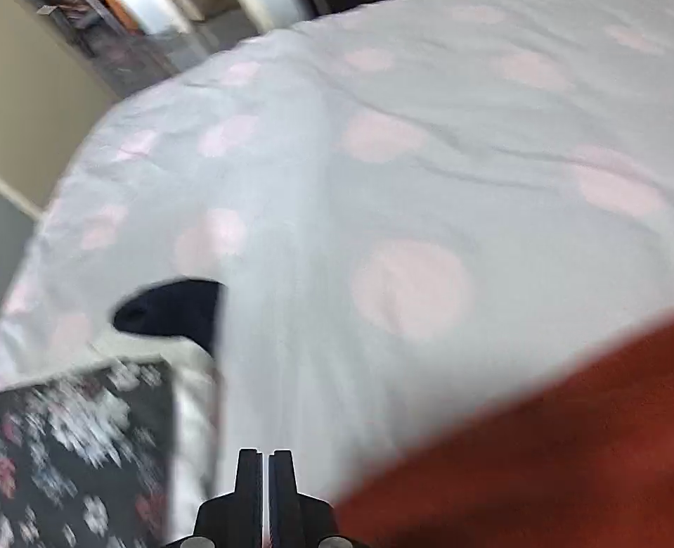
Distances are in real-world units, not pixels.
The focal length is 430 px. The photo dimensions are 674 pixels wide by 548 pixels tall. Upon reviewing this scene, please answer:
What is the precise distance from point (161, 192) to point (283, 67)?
21.7 centimetres

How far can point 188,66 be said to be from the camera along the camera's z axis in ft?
6.415

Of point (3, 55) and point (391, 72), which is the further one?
point (3, 55)

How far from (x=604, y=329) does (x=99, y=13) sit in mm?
3825

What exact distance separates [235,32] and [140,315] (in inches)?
88.37

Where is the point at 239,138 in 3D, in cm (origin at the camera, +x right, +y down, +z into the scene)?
(-9.6, -14.3, 42.8)

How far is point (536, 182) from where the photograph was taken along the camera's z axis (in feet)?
0.910

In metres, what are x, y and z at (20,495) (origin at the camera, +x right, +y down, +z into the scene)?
(-0.197, 0.135, 0.192)

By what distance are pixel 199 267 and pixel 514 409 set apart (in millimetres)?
257

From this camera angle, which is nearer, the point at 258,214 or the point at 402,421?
the point at 402,421

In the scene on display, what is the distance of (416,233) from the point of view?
0.286m

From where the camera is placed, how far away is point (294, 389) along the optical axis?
0.251 m

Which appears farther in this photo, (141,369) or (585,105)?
(585,105)

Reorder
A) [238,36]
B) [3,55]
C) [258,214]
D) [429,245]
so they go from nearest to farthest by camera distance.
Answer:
[429,245] < [258,214] < [3,55] < [238,36]

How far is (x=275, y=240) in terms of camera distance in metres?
0.325

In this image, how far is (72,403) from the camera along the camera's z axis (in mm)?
214

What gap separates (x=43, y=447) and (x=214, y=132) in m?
0.369

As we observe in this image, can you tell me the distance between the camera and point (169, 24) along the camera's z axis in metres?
2.344

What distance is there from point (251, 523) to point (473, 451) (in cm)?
13.7

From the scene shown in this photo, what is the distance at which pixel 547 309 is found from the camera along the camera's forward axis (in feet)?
0.746

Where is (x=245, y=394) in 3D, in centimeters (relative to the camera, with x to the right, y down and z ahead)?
(-5.7, 7.5, 26.1)

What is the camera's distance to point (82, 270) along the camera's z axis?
0.411 m

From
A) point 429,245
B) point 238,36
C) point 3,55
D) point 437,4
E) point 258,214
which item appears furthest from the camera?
point 238,36
